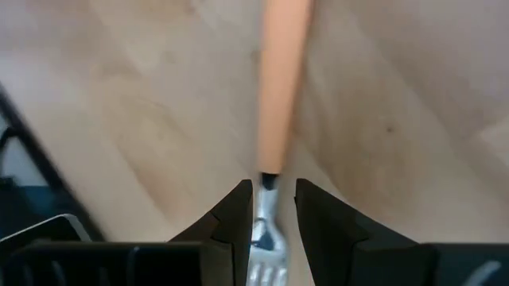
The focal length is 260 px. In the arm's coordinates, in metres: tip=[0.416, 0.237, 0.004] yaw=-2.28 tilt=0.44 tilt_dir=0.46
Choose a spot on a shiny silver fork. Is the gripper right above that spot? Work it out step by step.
Shiny silver fork: at (267, 270)
Going straight down, the gripper lands at: (278, 187)
Gap right in the picture ≈ -0.005 m
Gap up in the picture ≈ -0.041 m
Picture right, in the arm's axes = (cos(yaw), sin(yaw)) = (cos(-2.28), sin(-2.28)) = (-0.651, -0.759)
Picture up, in the arm's axes = (-sin(yaw), cos(yaw)) = (0.759, -0.651)
Move = gap right × picture right + gap up × picture up = -0.005 × (-0.651, -0.759) + (-0.041) × (0.759, -0.651) = (-0.028, 0.030) m
Target = tip + move = (0.416, 0.237) + (-0.028, 0.030) = (0.388, 0.267) m
Distance to move = √((-0.028)² + 0.030²) = 0.041 m
Lined up (within 0.02 m)? 0.041 ≥ 0.02, so no
